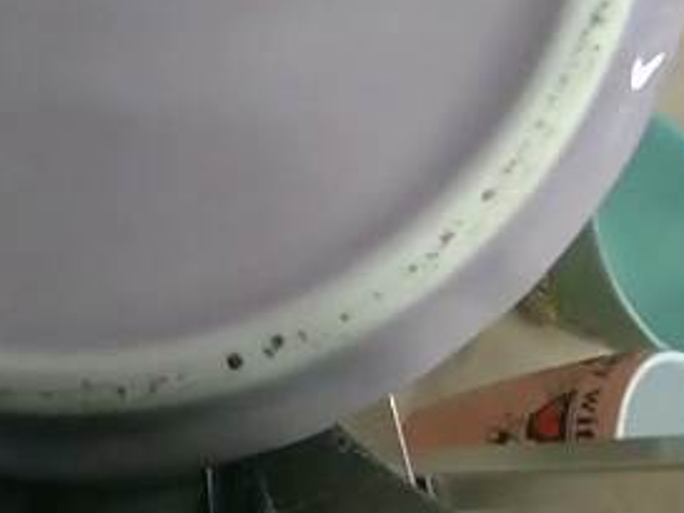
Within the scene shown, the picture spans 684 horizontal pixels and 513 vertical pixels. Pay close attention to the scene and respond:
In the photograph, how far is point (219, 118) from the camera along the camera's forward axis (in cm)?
7.2

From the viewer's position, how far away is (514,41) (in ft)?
0.25

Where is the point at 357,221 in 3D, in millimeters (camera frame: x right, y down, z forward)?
(1, -3, 74)

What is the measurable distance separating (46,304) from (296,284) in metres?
0.02

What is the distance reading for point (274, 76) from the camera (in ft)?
0.24

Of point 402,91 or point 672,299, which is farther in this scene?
point 672,299

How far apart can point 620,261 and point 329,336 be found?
33.9cm

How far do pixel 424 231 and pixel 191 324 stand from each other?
19 millimetres

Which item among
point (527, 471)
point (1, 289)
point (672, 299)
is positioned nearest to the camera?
point (1, 289)

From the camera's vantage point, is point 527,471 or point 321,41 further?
point 527,471

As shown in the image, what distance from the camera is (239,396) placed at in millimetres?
73

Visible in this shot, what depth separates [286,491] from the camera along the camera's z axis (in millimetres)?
81

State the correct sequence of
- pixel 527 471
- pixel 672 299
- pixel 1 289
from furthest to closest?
pixel 672 299
pixel 527 471
pixel 1 289

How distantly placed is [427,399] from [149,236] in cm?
27.6

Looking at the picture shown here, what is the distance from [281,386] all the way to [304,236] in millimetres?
11

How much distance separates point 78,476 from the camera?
0.07 metres

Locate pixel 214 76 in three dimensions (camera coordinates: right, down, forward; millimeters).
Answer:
(-10, -14, 72)

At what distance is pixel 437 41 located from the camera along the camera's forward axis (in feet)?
0.24

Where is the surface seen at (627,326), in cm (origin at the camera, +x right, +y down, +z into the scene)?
(9.0, 2.2, 33.1)

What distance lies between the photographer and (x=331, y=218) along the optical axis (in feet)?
0.24

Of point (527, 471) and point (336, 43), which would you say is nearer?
point (336, 43)

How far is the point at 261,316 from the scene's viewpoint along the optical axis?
7.2cm
